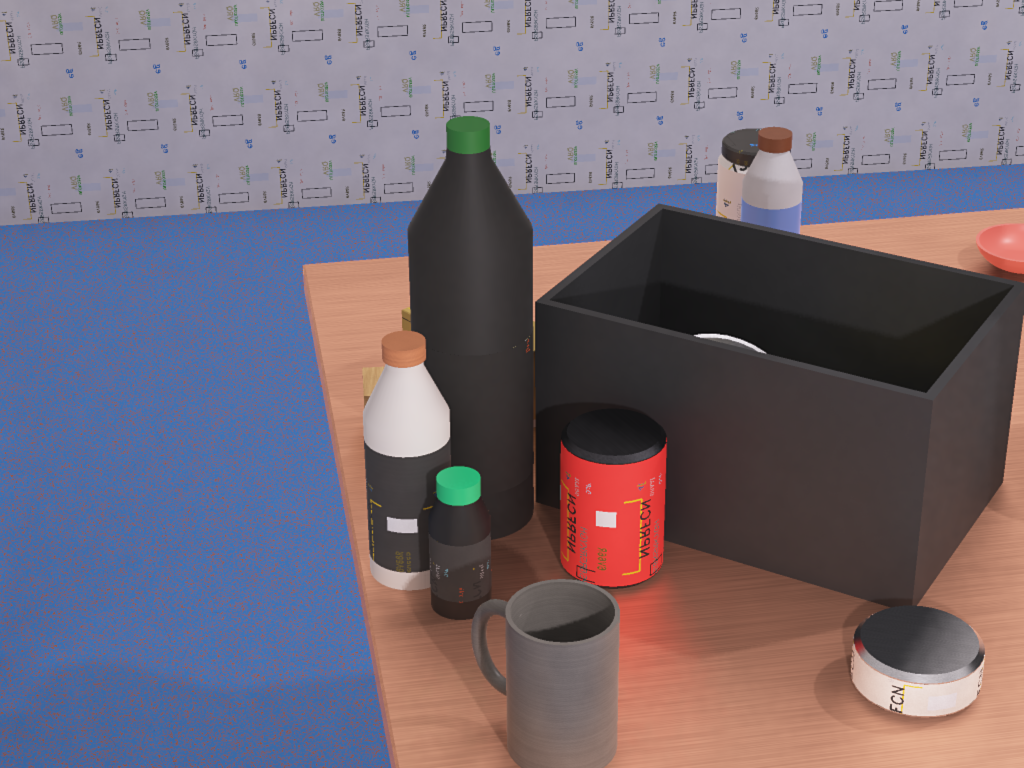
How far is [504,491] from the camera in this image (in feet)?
4.970

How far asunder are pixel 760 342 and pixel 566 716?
18.66 inches

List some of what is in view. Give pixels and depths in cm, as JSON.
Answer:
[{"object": "can", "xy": [917, 661], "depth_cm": 133.6}, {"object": "bottle", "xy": [403, 462], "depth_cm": 142.2}]

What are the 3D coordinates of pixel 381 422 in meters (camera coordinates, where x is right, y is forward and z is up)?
(-0.089, 1.416, -0.026)

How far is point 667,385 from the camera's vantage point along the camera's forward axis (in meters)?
1.466

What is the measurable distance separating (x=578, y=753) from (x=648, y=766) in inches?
1.95

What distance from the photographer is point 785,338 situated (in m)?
1.630

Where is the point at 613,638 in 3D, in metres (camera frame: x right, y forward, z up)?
(0.062, 1.261, -0.155)

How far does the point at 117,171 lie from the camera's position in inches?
153.02

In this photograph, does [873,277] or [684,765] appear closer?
[684,765]

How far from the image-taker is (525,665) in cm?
125.9

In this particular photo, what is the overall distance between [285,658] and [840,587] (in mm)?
1361

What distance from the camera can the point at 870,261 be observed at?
156.3 cm

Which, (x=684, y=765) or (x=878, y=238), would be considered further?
(x=878, y=238)

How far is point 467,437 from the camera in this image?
1.486 meters

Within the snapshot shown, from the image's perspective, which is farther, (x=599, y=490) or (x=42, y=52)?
(x=42, y=52)

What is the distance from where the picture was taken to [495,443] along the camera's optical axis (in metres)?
1.492

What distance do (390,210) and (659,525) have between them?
2.548 meters
